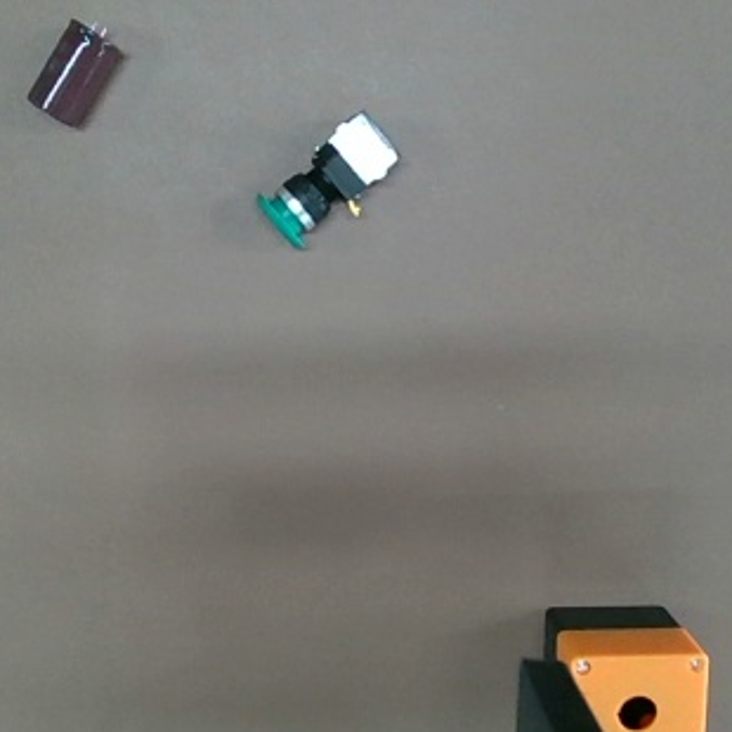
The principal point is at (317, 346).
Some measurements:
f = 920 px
camera frame is x right, y down, z forward. where is the green-capped button, in millimeters?
Answer:
4, -85, 506
I need the 3D location of the dark purple cylinder in the camera's coordinate frame (x right, y down, z forward). What is it in millimeters?
Answer:
-129, -148, 494
